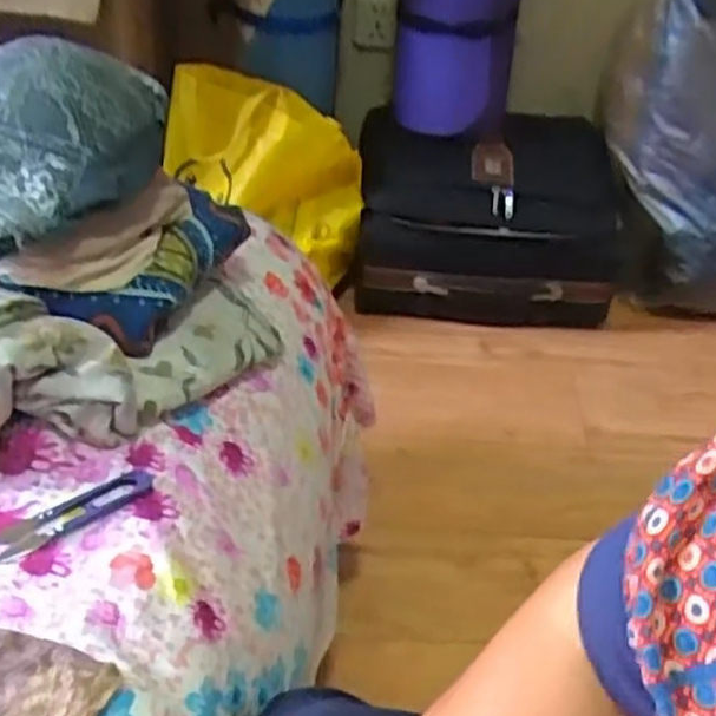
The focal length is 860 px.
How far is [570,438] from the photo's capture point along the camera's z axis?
51.01 inches

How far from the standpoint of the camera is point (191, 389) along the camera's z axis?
0.580m

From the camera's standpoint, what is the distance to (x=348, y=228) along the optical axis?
138.0cm

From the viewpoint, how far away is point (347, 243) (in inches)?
55.27

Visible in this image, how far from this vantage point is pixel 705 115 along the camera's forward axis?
1361mm

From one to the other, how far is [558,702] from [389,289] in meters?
1.144

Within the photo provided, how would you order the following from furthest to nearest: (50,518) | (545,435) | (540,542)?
(545,435), (540,542), (50,518)

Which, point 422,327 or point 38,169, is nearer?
point 38,169

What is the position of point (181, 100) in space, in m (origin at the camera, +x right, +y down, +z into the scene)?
(-0.262, -0.380, 1.305)

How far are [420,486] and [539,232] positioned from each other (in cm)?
47.8

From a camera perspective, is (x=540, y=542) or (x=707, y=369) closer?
(x=540, y=542)

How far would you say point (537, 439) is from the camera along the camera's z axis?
4.246 feet

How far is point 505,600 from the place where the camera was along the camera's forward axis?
1.050 metres

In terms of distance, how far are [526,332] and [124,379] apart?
102.6 cm

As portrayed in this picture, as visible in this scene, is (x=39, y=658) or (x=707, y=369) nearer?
(x=39, y=658)

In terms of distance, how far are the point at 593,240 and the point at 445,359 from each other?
0.316m

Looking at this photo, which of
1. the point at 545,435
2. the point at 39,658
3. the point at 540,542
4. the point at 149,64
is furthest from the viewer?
the point at 149,64

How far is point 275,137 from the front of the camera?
1351mm

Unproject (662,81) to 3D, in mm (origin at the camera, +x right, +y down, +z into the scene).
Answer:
(489, -442, 1402)

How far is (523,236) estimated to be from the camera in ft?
4.588

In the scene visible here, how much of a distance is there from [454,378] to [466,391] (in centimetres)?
3.3

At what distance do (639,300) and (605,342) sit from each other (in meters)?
0.106

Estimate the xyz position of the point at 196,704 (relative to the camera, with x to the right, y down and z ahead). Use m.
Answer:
(-0.087, 0.187, 0.459)
